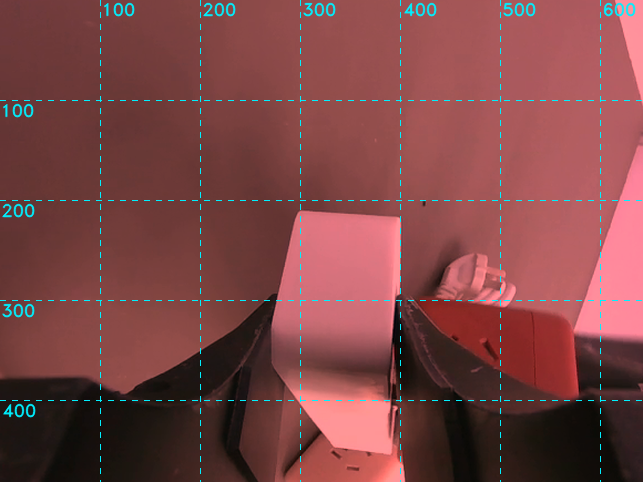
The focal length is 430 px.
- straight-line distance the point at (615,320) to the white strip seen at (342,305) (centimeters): 87
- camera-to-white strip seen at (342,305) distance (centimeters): 11
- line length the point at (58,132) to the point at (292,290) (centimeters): 9
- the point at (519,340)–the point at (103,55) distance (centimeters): 17
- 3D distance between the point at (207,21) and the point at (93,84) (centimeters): 5
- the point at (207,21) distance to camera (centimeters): 16
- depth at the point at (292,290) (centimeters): 11
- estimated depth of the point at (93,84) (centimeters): 14
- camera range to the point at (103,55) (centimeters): 14
